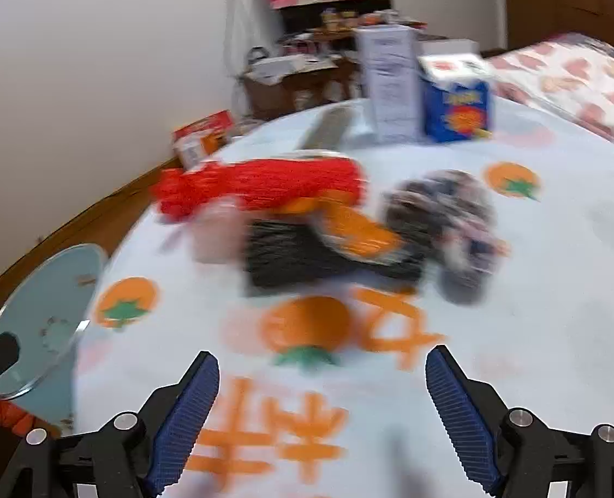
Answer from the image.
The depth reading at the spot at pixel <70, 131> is 1500 mm.
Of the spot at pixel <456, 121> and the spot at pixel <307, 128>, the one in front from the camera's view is the spot at pixel <456, 121>.
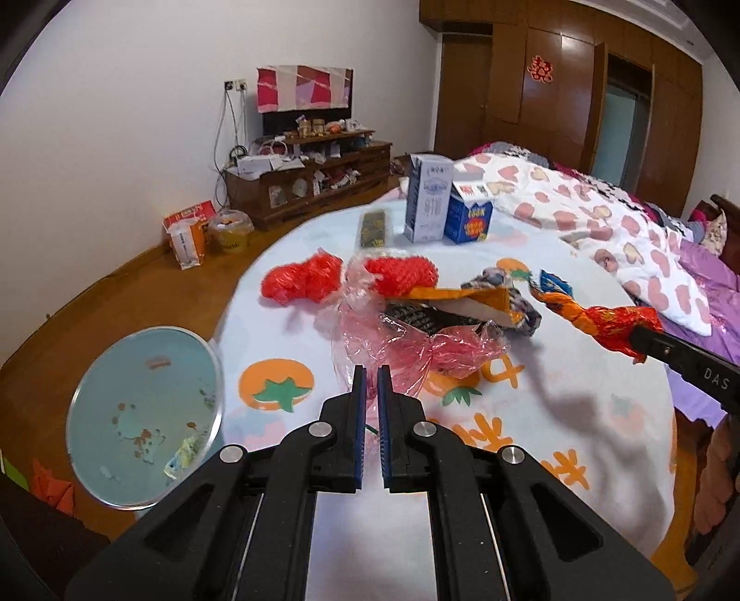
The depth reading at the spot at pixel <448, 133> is 3570 mm.
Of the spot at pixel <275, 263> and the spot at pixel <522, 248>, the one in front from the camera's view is the spot at pixel <275, 263>.
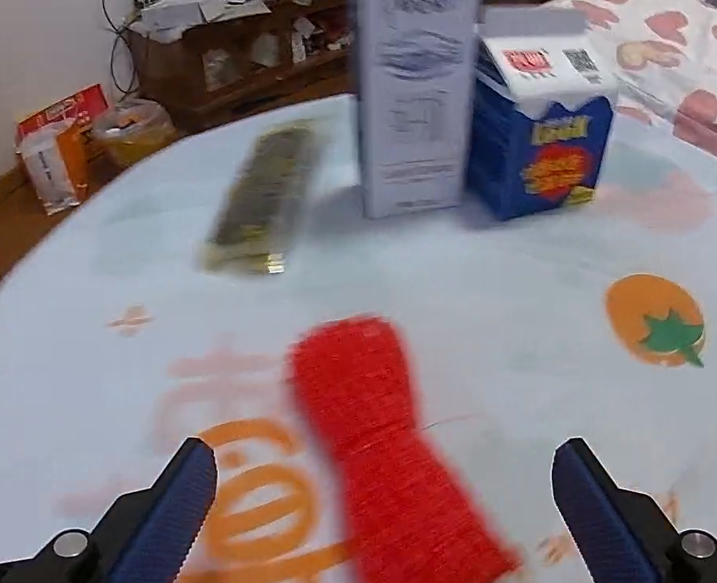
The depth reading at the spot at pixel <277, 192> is 259 mm.
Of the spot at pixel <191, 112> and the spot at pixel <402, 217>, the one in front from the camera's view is the spot at pixel <402, 217>.
